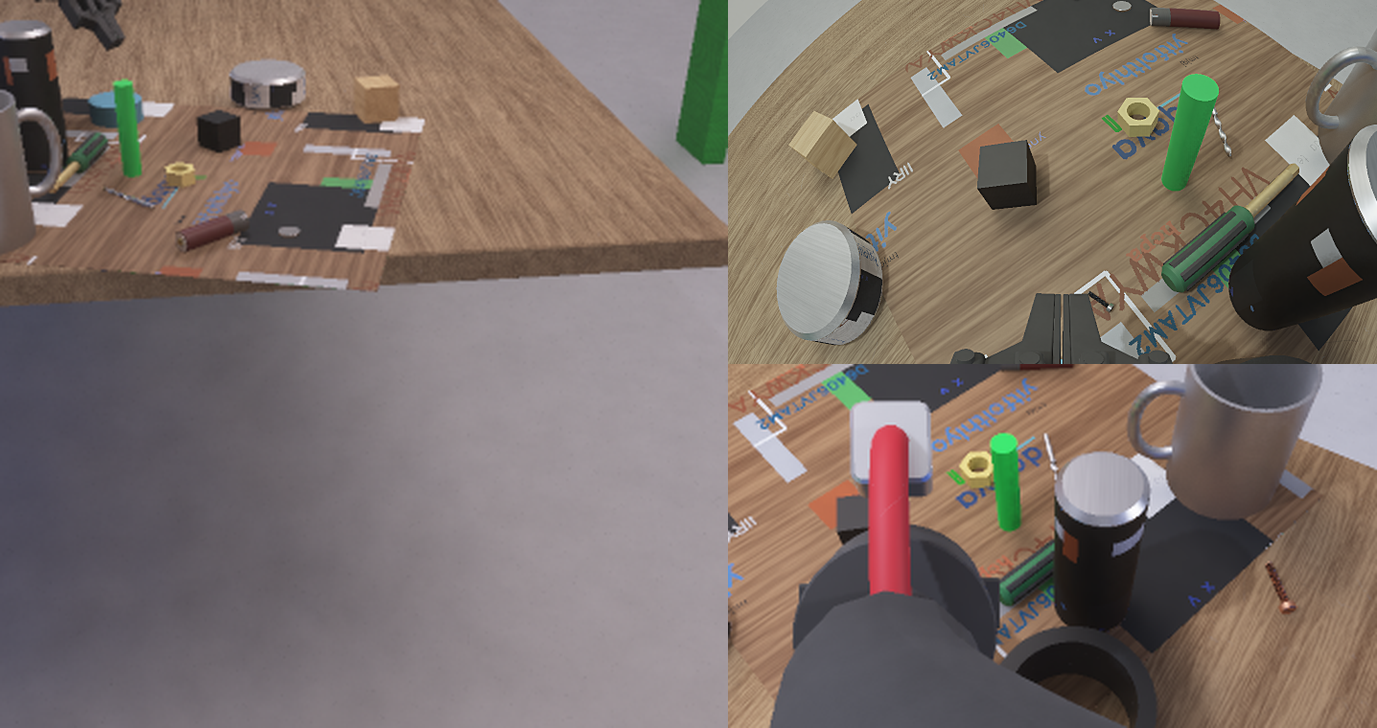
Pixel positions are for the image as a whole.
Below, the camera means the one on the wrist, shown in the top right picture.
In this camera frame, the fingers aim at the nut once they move up.
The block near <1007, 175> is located 11.7 cm from the end effector's fingertips.
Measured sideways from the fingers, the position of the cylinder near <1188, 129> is 6.3 cm right.
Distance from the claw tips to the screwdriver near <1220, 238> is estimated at 11.9 cm.
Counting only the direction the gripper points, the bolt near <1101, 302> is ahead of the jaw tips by 7.7 cm.
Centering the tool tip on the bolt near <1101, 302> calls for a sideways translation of 2.2 cm right.
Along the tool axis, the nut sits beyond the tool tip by 16.4 cm.
